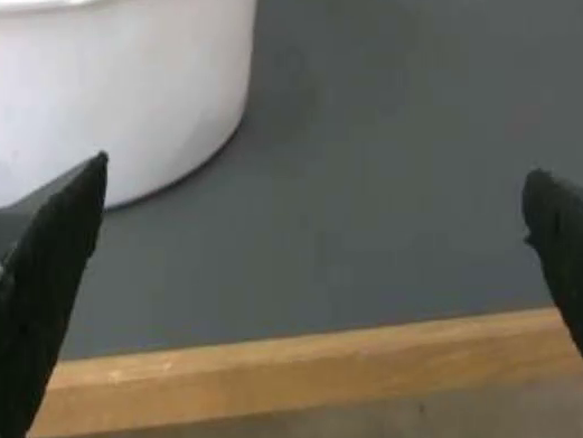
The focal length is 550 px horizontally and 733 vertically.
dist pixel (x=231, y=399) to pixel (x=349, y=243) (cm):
7.7
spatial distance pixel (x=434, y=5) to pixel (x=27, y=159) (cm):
34.4
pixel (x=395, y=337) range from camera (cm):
22.2
